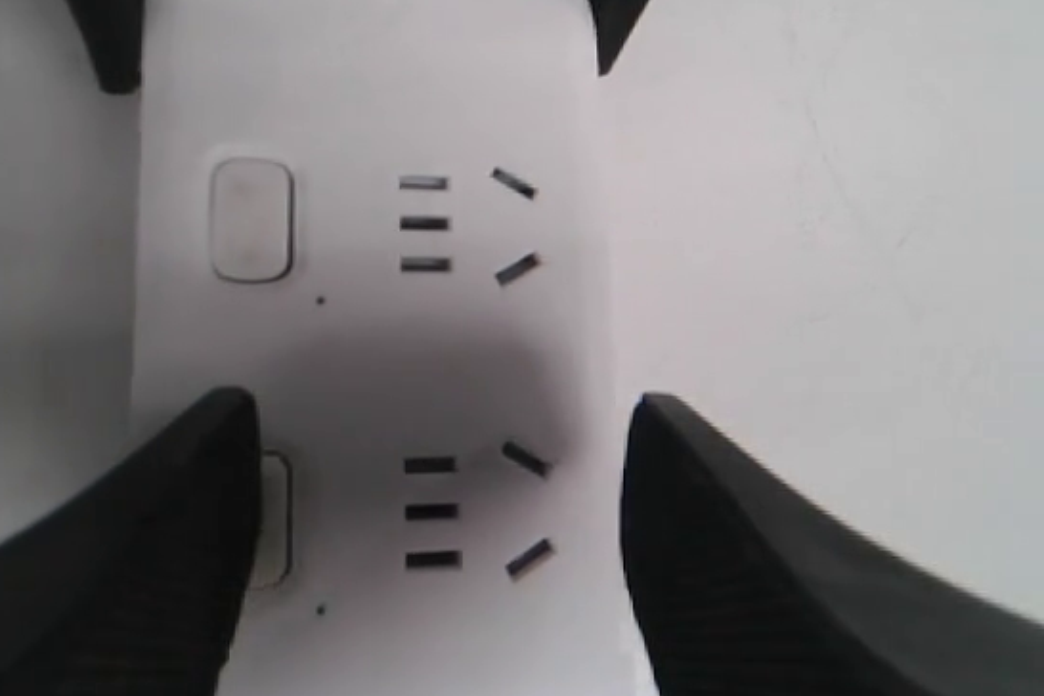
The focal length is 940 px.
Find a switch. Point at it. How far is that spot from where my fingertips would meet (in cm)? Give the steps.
Where the fingertips would meet: at (442, 511), depth ≈ 12.0 cm
Switch: at (251, 190), depth ≈ 13.4 cm
Ahead = object depth − fingertip depth = 13.4 − 12.0 = 1.4 cm
Right of the fingertips ≈ -2.7 cm
Down from the fingertips ≈ -4.2 cm
Total distance = √(ahead² + right² + down²) = √(1.4² + (-2.7)² + (-4.2)²) = 5.2 cm
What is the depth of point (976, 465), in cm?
18.5
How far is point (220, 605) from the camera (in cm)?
10.4
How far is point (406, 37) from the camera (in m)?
0.143
